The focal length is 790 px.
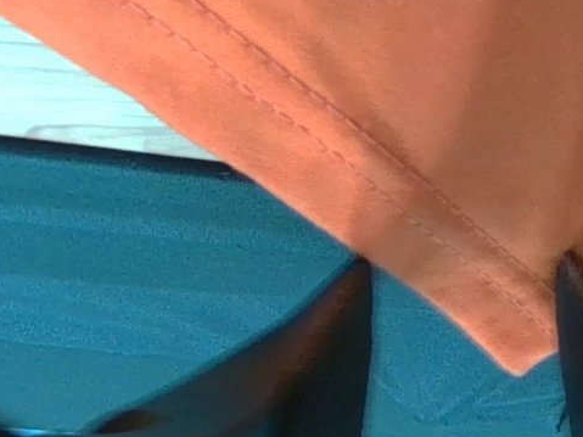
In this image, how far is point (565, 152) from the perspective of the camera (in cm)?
11.2

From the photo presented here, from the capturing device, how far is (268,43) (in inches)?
4.35

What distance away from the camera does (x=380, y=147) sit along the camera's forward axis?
0.391ft

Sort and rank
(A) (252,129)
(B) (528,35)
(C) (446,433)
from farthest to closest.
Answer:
(C) (446,433), (A) (252,129), (B) (528,35)

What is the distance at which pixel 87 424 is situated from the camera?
0.749 ft

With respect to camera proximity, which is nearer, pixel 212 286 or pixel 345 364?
pixel 345 364

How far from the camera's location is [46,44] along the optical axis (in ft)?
0.379

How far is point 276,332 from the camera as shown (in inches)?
4.04

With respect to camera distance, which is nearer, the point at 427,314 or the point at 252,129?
the point at 252,129

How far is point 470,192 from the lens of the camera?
123 mm

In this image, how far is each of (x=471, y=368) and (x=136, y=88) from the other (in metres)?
0.099

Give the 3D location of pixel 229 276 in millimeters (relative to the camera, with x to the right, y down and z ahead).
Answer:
(-11, 11, 159)

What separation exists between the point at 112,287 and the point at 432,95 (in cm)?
8.5

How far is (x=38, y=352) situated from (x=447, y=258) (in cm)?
10.4

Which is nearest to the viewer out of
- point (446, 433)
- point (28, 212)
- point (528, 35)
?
point (528, 35)

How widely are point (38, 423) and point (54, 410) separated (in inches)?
0.43

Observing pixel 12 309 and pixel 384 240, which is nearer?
pixel 384 240

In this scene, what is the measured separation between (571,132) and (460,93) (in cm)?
1.7

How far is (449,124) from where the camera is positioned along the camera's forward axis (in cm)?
11.3

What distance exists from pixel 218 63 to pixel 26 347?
0.106 meters

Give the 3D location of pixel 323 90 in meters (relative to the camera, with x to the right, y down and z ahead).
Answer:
(0.005, -0.019, 0.116)

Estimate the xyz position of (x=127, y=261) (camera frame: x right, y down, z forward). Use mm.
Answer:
(-29, 8, 159)

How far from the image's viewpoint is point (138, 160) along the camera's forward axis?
0.136m
